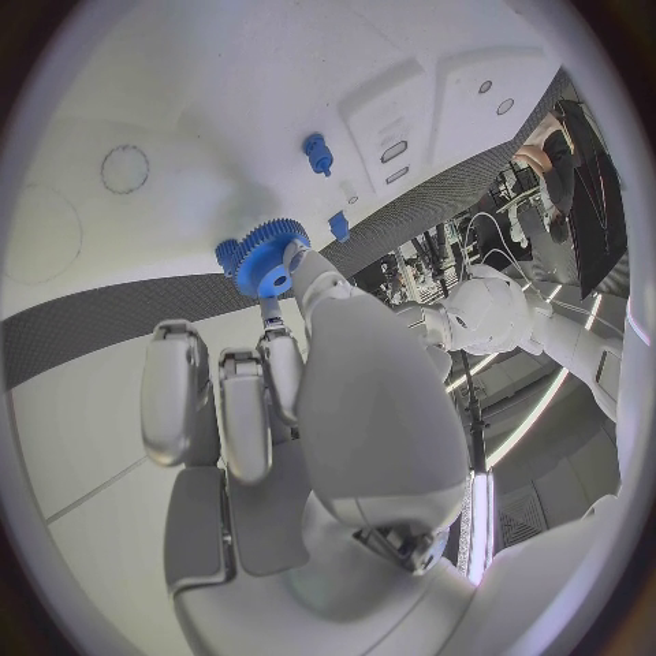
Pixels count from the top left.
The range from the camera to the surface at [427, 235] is 67.1 centimeters.
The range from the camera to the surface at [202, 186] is 7.9 centimeters.
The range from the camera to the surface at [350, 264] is 48.5 centimeters.
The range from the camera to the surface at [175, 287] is 16.1 centimeters.
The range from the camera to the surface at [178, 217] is 8.6 centimeters.
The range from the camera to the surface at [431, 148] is 12.1 centimeters.
